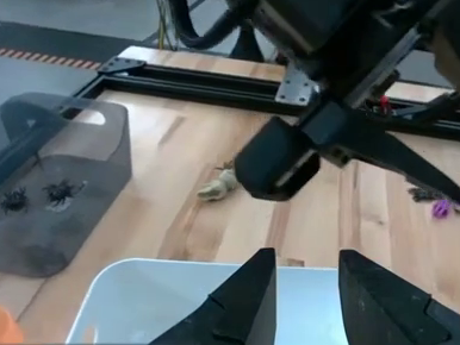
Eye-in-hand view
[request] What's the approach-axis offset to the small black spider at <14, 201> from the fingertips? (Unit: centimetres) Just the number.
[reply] 29.5
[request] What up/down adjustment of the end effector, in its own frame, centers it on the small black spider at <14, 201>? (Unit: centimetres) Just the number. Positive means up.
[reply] -9.1
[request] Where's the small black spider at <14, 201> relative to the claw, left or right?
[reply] left
